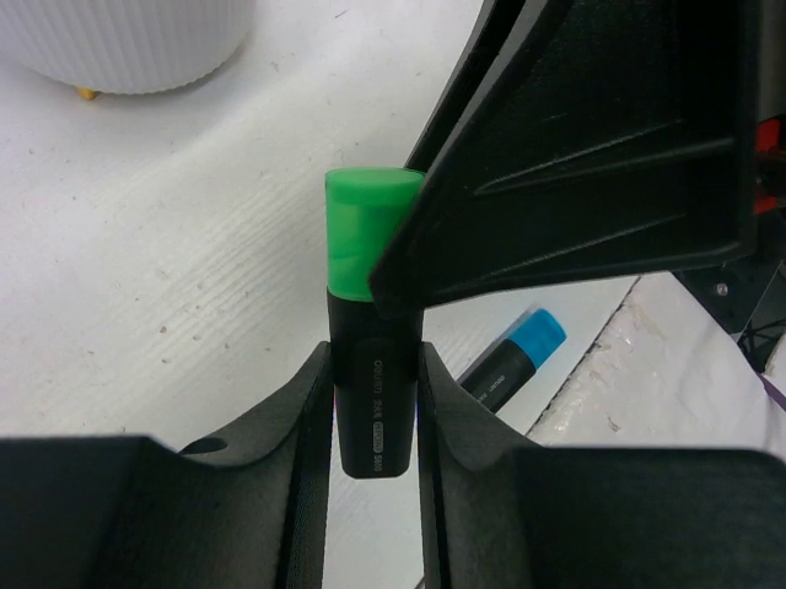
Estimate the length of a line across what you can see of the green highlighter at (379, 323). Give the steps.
Physical size: about 2.6 cm
Edge pixels: (329, 323), (421, 323)
Size in pixels = 421 - 329 = 92 px
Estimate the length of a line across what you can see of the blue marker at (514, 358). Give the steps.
Physical size: about 2.8 cm
Edge pixels: (498, 342), (532, 376)
Size in pixels = sqrt((532 - 498)^2 + (376 - 342)^2) = 48 px
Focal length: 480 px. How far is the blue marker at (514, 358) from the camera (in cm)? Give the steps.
Distance = focal length * physical size / size in pixels = 480 * 2.8 / 48 = 28.0 cm
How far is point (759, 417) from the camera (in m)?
0.34
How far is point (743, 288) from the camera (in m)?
0.36
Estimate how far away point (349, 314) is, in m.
0.13
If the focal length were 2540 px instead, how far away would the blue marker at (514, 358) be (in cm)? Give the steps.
Distance = focal length * physical size / size in pixels = 2540 * 2.8 / 48 = 148.2 cm
